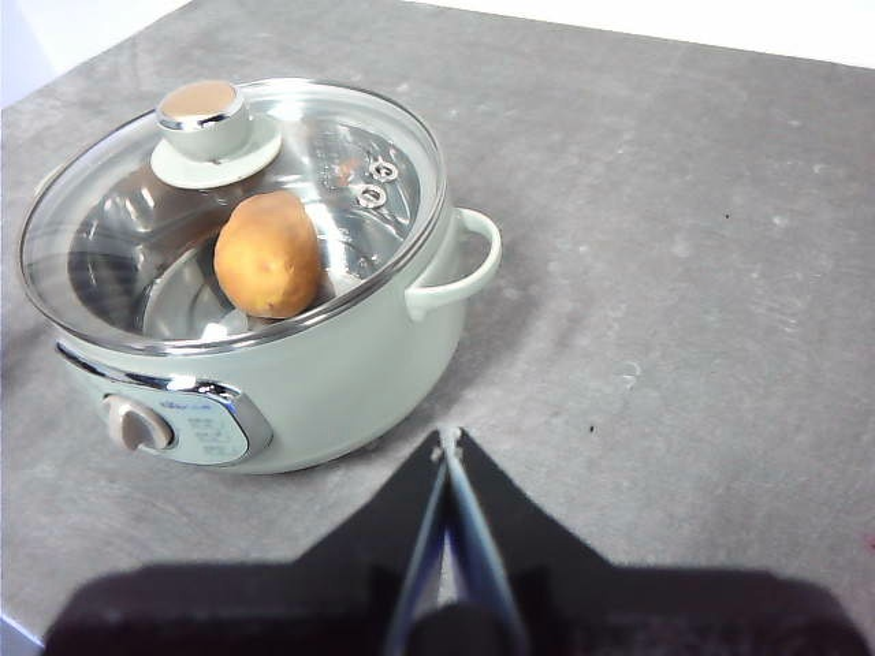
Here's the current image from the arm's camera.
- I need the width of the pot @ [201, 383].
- Approximately 228 mm.
